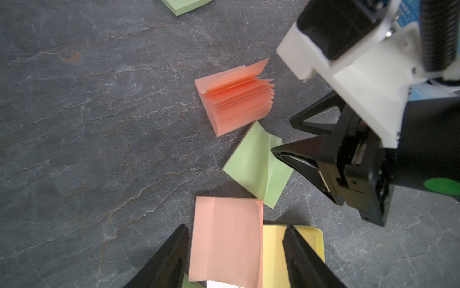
1. I need to line up with the green page at (261, 173). How far sideways?
right: 3.7 cm
2. Ignoring left-right and up-down, how far ahead of the fingers along the approach axis is the green page at (261, 173)?
approximately 11.0 cm
